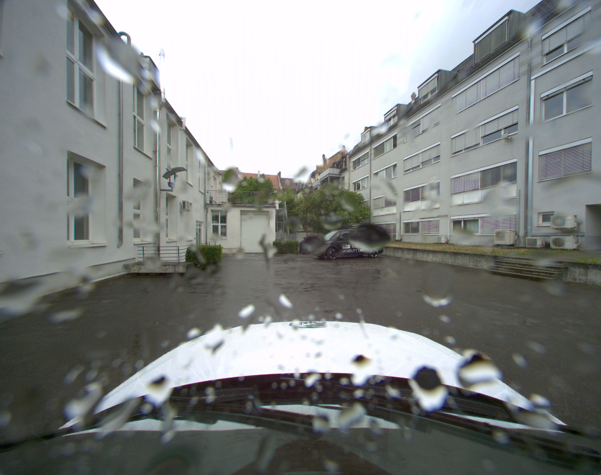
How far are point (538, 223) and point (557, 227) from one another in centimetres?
101

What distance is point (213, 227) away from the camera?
21.6 m

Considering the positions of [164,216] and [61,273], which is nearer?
[61,273]

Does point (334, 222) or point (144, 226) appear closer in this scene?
point (144, 226)

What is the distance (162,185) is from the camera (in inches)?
422

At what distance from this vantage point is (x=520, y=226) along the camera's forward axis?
13.0 m

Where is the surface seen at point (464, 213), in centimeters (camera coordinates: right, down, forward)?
(1153, -160, 1626)

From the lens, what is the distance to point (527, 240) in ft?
40.4

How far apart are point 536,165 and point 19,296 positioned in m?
20.6

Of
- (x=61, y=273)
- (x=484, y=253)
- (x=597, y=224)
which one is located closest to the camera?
(x=61, y=273)

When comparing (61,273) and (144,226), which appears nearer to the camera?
(61,273)

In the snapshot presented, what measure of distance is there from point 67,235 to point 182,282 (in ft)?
9.93

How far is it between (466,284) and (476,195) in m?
11.9

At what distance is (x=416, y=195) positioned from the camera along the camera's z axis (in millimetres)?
22972

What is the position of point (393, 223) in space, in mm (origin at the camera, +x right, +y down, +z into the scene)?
(9586, -1329, 24287)

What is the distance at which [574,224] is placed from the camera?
10.6 meters

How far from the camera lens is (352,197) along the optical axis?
88.6ft

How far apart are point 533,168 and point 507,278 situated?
9037 millimetres

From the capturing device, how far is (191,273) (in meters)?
7.83

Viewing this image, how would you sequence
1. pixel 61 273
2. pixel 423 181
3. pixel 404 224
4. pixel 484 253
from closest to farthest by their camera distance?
1. pixel 61 273
2. pixel 484 253
3. pixel 423 181
4. pixel 404 224

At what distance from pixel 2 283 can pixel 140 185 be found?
6295 mm

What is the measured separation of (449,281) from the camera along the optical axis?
291 inches

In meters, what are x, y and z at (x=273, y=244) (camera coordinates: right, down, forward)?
(-2.45, 0.68, 17.75)
